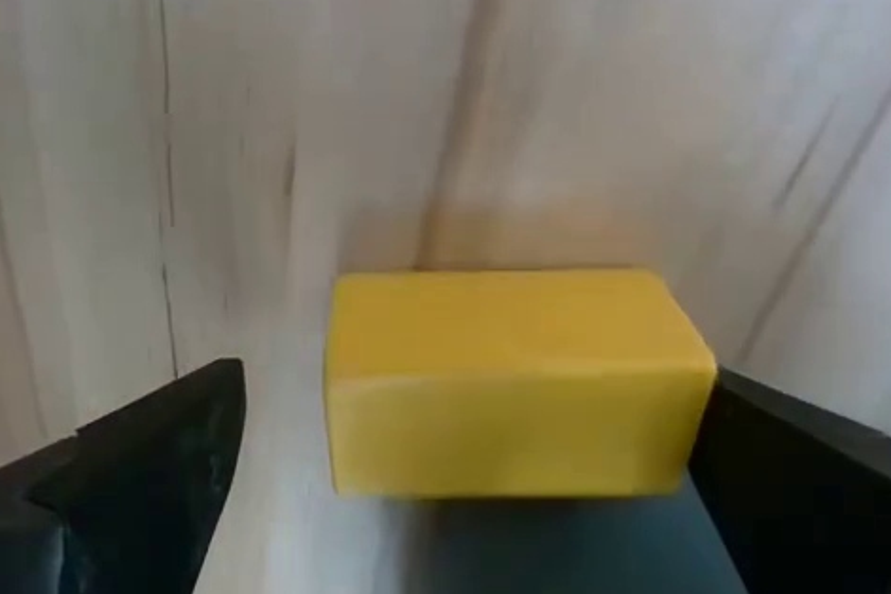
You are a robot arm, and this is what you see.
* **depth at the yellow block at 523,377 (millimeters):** 90
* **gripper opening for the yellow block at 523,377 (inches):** 1.5
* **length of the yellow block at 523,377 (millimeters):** 57
